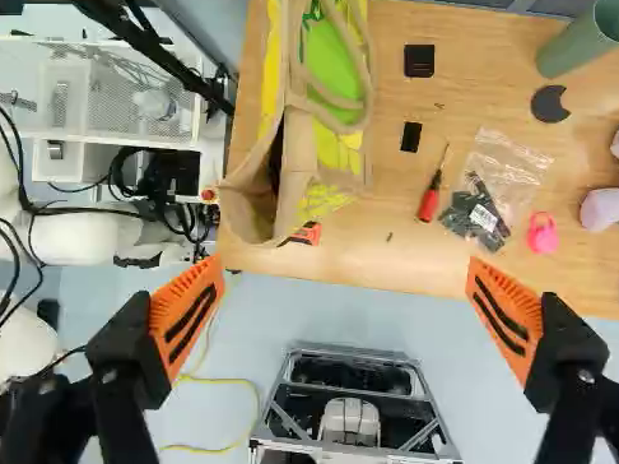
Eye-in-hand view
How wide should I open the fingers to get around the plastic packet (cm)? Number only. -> 15.2
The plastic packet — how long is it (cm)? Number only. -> 21.4
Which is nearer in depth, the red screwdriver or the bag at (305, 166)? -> bag
